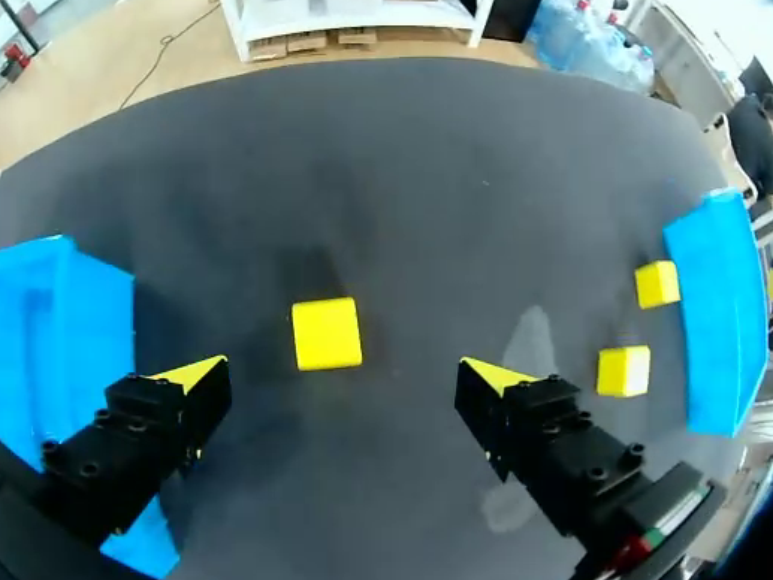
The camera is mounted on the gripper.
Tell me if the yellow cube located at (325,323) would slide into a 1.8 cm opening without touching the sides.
No
